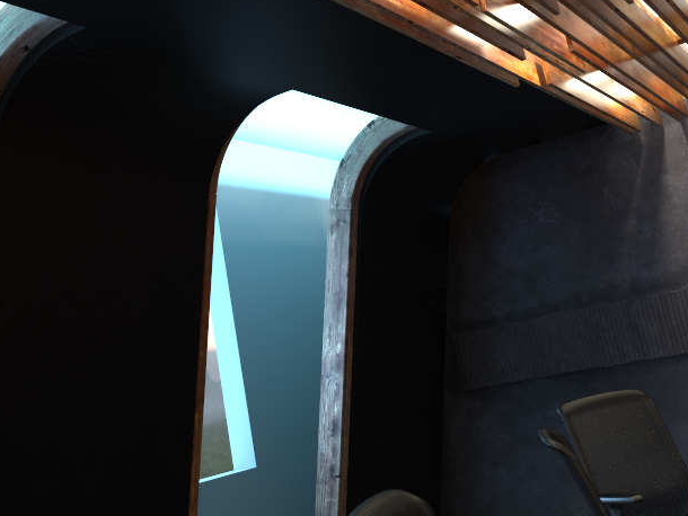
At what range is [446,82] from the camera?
5589mm

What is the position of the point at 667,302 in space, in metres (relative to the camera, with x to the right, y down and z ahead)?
(2.35, 0.31, 7.45)

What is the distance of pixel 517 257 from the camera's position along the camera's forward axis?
802 centimetres

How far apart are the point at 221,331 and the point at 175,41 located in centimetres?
366

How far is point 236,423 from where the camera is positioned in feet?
24.4

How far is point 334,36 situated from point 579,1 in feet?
3.61

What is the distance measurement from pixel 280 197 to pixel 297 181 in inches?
14.3

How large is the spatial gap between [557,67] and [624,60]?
65cm

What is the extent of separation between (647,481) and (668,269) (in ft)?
9.08

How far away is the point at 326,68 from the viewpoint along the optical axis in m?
4.92

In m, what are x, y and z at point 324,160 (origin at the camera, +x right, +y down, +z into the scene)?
(-0.18, -0.91, 9.22)

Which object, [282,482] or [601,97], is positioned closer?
[601,97]

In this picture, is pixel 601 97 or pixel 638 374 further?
pixel 638 374

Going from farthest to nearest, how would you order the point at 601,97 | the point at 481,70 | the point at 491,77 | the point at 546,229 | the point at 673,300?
1. the point at 546,229
2. the point at 673,300
3. the point at 601,97
4. the point at 491,77
5. the point at 481,70

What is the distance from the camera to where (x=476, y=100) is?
20.1ft

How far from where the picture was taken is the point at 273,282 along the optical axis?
8.03 meters

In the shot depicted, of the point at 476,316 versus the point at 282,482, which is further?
the point at 476,316

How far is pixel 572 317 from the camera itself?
7784 millimetres

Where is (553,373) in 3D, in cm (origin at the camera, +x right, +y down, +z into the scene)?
(160, 86, 786)

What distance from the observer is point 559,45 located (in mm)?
5097

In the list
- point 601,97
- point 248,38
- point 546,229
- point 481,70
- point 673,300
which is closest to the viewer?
point 248,38

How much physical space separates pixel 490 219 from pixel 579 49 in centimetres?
312

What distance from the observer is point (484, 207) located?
8167mm
